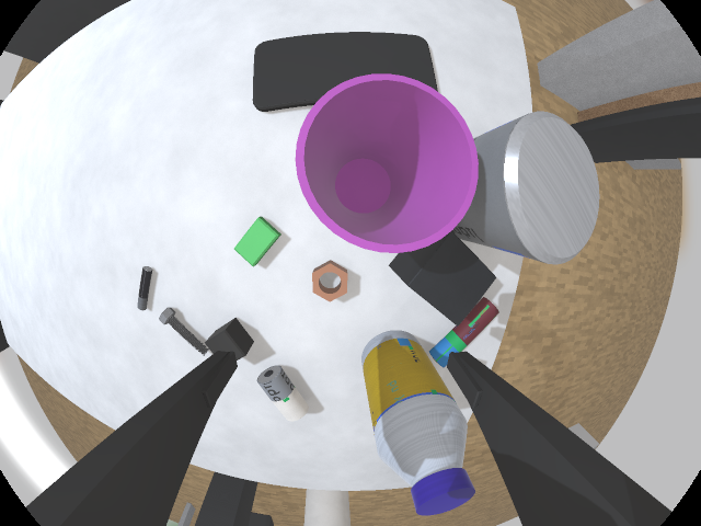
Camera-to-battery at (283,392) range? Measure in mm. Leave out the unit.
191
Less than 40 mm from the camera: is that where point (452,146) is?
No.
I'm trying to figure out how much farther back the nut at (325,290) is than the block at (445,276). Any idea? Measure in mm. Leave out the unit.
47
Order the can at (533,190) and point (537,78) by distance to the camera: which is closest?
can at (533,190)
i need the depth for the bottle at (416,422)
Measure in mm. Leave out the unit.
109
